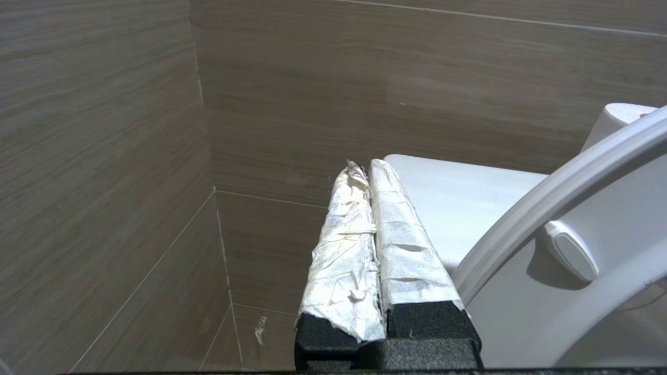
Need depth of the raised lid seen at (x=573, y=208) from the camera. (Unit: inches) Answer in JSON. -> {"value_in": 7.9}
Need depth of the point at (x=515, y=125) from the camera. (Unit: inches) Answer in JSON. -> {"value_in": 18.3}
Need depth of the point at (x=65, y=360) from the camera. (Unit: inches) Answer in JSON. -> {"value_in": 12.4}
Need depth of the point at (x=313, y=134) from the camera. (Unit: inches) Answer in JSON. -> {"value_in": 20.2}
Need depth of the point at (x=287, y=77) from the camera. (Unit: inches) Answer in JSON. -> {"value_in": 18.3}
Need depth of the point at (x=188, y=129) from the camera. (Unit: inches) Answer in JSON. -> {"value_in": 18.6}
